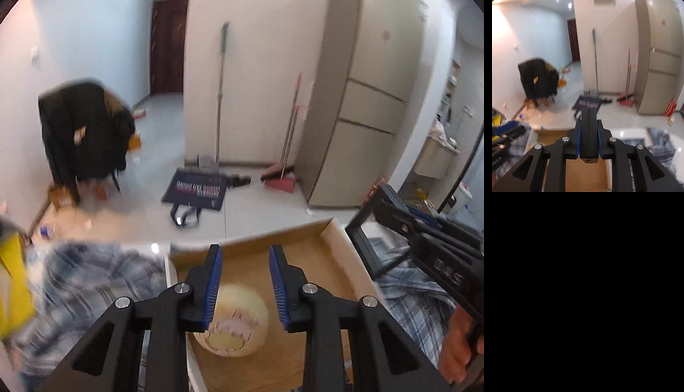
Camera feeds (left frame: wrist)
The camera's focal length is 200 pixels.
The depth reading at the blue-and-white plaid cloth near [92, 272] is 0.2 m.
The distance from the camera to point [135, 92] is 2.8 m.
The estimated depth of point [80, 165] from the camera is 0.9 m.
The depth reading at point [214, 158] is 1.6 m.
